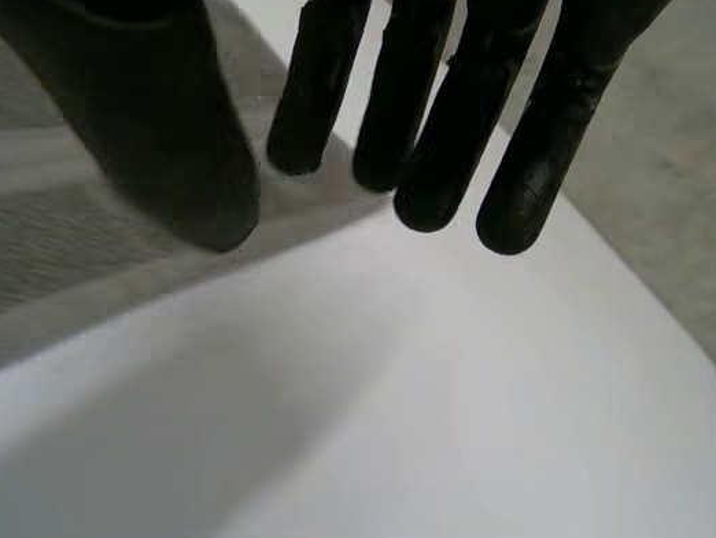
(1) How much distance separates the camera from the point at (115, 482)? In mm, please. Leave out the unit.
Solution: 191
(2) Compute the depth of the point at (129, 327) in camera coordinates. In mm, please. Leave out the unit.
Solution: 225
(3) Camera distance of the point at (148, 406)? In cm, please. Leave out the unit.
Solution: 21.2
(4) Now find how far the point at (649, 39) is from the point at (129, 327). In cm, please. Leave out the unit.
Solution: 60.5
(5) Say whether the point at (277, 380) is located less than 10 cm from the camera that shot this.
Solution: No.
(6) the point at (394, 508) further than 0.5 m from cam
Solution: No.
